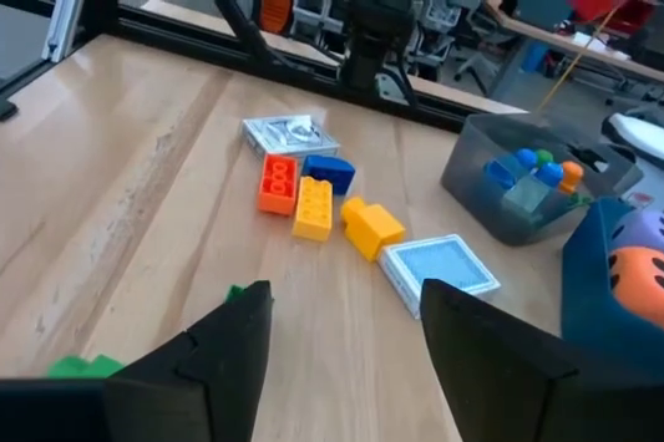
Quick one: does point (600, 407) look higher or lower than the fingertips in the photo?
Lower.
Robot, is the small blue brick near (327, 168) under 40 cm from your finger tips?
Yes.
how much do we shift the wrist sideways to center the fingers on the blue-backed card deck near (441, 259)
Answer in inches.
4.3 in to the right.
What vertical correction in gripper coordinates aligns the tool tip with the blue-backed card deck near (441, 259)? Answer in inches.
3.9 in down.
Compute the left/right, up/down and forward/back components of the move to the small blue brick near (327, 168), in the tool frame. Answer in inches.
0.4 in to the right / 1.2 in down / 11.4 in forward.
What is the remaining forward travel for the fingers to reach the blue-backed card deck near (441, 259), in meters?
Roughly 0.230 m.
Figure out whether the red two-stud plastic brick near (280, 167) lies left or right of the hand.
Left.
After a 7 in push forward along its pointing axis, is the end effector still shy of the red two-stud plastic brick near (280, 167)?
Yes.
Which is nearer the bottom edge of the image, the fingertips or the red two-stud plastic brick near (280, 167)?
The fingertips.
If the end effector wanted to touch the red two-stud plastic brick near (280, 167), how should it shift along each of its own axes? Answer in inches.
1.4 in to the left / 1.1 in down / 11.4 in forward.
